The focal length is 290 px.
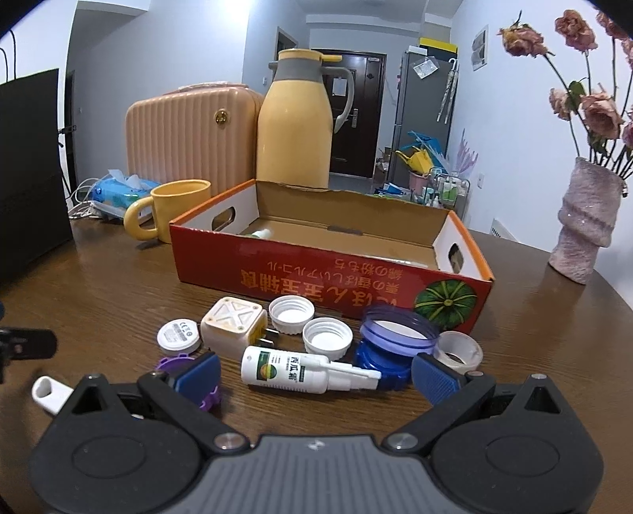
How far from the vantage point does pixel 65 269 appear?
318 millimetres

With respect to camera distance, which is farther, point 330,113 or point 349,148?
point 349,148

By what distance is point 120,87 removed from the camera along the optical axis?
2296 millimetres

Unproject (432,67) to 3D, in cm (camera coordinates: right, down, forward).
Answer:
(112.5, -214.5, 213.7)

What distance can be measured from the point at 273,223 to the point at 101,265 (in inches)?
11.28

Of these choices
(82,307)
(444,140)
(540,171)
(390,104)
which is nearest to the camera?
(82,307)

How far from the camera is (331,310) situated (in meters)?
0.287

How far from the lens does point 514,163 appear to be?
111.7 centimetres

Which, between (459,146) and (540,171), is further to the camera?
(459,146)

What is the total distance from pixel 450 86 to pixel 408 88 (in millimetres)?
429

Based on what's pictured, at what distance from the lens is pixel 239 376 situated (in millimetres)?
217

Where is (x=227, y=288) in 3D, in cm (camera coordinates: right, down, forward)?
(-9.6, 0.2, 30.3)

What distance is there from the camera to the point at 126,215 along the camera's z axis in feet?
1.151

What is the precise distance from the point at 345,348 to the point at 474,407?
0.165 meters

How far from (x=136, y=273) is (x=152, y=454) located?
13.71 inches

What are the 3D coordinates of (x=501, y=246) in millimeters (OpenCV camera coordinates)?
(381, -82, 523)

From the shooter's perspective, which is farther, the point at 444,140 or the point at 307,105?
the point at 444,140

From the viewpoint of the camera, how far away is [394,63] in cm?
340.3

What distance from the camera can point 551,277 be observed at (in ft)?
1.410

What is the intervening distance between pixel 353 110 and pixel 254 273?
15.190 feet

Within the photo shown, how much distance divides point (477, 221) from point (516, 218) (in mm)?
516

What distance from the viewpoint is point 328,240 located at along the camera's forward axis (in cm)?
44.5

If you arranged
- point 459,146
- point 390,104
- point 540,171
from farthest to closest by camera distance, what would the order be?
point 390,104
point 459,146
point 540,171
